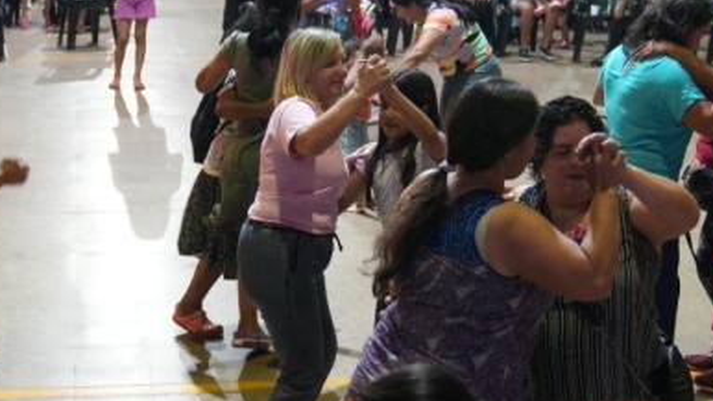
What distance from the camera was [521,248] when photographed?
10.9 feet

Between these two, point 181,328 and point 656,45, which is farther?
point 181,328

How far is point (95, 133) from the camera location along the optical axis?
414 inches

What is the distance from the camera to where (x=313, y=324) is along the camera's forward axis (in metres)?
4.69

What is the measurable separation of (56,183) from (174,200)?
0.81 m

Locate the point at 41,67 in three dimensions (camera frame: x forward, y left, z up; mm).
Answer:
(13437, 2848, 1202)

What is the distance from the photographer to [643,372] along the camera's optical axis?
13.3 ft

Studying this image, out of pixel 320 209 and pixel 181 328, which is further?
pixel 181 328

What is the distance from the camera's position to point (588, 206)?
377cm

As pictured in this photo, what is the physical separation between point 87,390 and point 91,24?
33.2 ft

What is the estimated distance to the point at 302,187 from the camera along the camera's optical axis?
4697 millimetres

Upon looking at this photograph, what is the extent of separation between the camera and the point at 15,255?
7.57m

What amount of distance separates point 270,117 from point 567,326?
184 cm

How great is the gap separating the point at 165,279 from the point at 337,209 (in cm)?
256

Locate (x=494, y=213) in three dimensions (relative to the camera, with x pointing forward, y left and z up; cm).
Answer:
(334, -31, -3)

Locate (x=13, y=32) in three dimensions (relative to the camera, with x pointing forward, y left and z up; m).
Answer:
(15.73, 3.63, 1.78)

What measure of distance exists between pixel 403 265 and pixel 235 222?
252 cm

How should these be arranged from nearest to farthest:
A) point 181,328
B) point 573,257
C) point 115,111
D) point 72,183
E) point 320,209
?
1. point 573,257
2. point 320,209
3. point 181,328
4. point 72,183
5. point 115,111

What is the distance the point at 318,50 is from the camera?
4865 millimetres

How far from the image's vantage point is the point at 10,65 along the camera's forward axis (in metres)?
13.5

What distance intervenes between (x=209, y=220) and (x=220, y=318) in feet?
2.33

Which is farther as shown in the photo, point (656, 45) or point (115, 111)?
point (115, 111)

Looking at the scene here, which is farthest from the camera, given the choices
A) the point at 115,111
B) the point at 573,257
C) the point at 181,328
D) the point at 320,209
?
the point at 115,111
